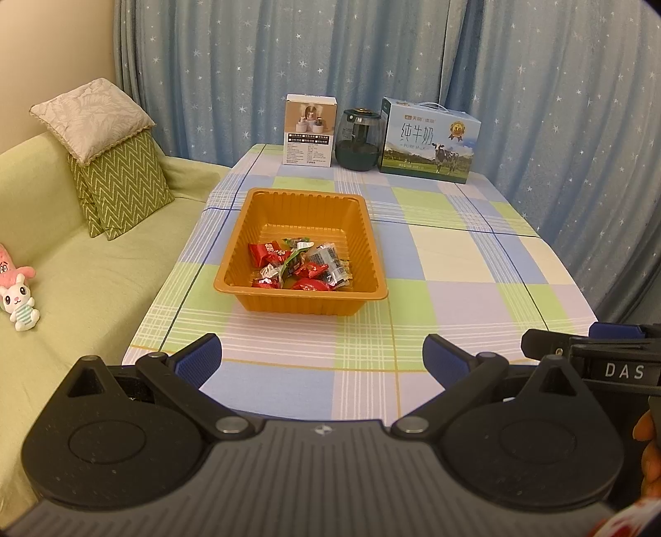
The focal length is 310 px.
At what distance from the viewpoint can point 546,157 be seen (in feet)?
2.81

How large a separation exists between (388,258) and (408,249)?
0.06m

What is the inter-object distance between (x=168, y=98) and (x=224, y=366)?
1411 mm

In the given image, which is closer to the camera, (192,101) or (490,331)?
(490,331)

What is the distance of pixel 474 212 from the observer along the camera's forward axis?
0.71 m

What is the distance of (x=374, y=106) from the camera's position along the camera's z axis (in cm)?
102.7

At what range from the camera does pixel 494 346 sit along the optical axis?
39.3 centimetres

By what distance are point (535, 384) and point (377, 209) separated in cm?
62.5

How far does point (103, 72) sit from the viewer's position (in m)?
1.05

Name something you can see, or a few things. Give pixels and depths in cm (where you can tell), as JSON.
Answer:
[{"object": "orange plastic tray", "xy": [302, 198], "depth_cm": 56.1}, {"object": "plush toy", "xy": [19, 298]}, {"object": "dark glass jar", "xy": [358, 141]}, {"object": "blue milk carton box", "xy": [430, 141], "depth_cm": 77.6}, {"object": "white product box", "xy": [310, 130], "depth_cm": 76.6}, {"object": "green sofa", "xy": [62, 269], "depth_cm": 85.7}]

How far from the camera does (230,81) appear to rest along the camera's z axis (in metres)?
1.09

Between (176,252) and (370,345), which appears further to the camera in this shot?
(176,252)

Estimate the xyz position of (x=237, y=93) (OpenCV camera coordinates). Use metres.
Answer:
(-0.348, -0.686, 1.099)

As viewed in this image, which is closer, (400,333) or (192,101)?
(400,333)

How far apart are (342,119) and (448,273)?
0.51 m

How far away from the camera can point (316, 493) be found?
41mm

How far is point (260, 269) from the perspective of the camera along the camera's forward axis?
0.48 metres

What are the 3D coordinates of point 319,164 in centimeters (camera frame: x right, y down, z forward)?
(-0.8, -26.9, 82.6)
